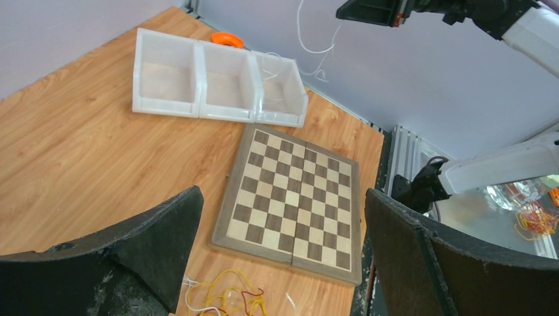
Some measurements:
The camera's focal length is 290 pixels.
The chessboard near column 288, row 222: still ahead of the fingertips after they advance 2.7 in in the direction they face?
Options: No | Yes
Yes

